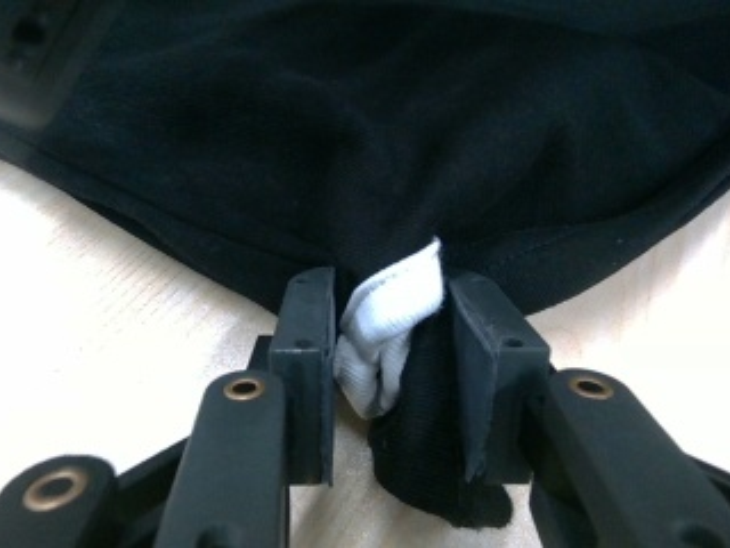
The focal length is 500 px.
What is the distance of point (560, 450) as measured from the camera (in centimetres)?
6.5

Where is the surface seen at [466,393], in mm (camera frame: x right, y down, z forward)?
(18, 22, 90)

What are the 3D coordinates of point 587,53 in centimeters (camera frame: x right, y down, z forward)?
(7.5, -7.5, 17.0)

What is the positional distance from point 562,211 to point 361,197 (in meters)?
0.057

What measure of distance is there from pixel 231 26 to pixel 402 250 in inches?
4.55

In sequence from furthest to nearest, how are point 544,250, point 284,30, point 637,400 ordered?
1. point 284,30
2. point 544,250
3. point 637,400

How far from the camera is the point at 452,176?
0.419 ft

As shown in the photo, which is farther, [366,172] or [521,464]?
[366,172]

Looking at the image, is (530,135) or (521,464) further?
(530,135)

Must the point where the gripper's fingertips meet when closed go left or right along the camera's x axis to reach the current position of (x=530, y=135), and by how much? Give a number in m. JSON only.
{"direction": "right", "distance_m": 0.041}

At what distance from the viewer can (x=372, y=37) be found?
6.99 inches

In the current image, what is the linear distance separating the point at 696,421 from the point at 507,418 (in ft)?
0.311

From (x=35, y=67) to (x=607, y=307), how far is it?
6.28 inches

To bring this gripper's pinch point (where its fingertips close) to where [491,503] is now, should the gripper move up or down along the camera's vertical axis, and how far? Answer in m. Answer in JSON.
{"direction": "down", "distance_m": 0.034}

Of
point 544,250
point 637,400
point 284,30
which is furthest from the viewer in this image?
point 284,30

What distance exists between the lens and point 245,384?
0.239 ft

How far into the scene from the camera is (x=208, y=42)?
16.9 centimetres

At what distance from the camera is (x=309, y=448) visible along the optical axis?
0.079 meters

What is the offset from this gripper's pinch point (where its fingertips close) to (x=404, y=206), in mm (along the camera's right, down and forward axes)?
(5, -25, 15)

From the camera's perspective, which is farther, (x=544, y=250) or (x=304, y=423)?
(x=544, y=250)

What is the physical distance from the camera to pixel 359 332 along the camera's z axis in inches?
4.02

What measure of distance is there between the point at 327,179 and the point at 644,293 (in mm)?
105

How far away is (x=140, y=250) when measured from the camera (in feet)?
0.448

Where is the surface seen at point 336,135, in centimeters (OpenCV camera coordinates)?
(-0.9, -4.1, 14.8)

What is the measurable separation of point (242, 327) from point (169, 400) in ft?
0.091

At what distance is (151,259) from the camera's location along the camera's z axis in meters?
0.135

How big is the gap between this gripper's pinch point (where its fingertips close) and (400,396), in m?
0.022
